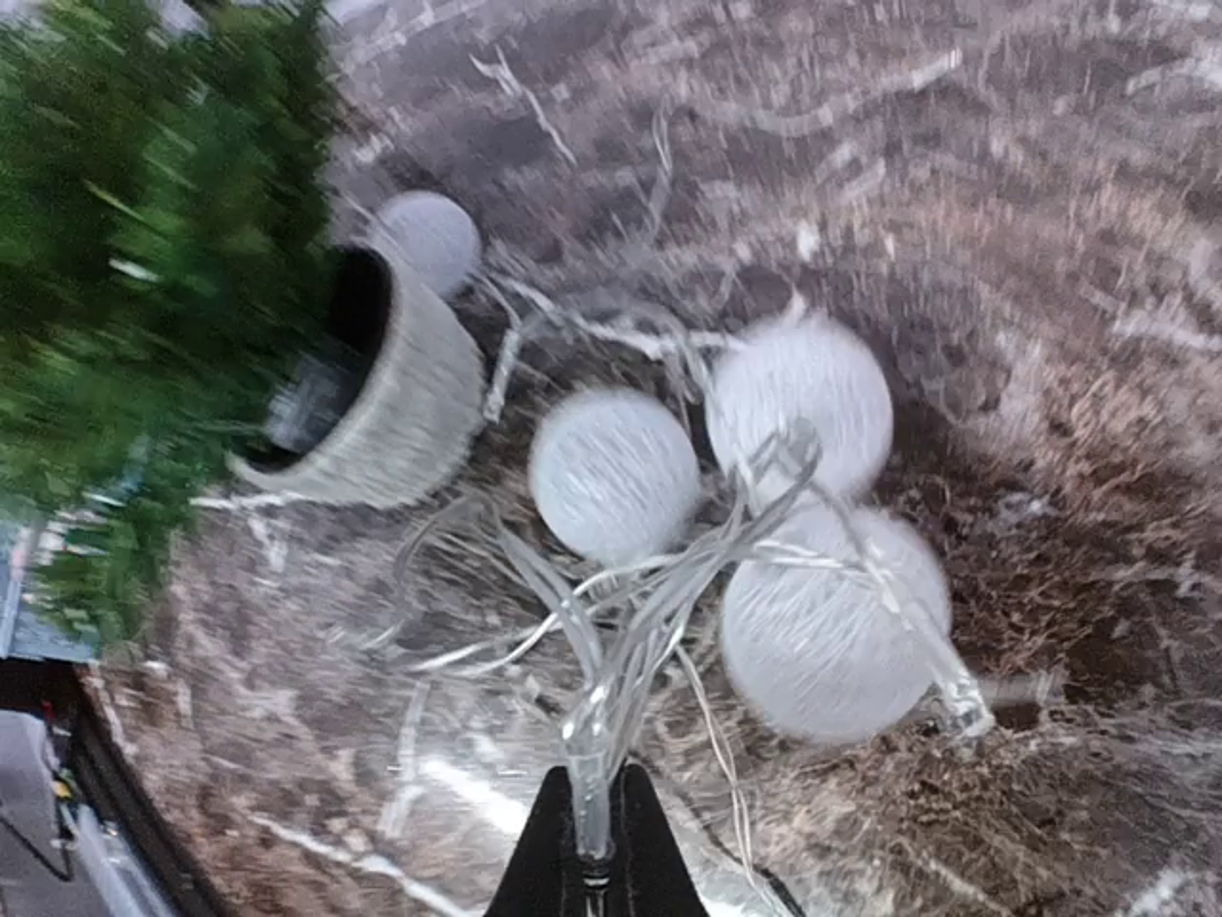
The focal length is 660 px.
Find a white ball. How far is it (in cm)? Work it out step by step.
Position in the image: (613, 444)
Opposite edges: (535, 501), (692, 449)
Size in pixels = √((692 - 535)² + (501 - 449)²) = 165 px
Real size ≈ 5.8 cm
Depth = focal length × real size / size in pixels = 660 × 5.8 / 165 = 23.2 cm
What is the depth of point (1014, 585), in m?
0.16
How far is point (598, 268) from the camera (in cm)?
26.4
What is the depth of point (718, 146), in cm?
25.5
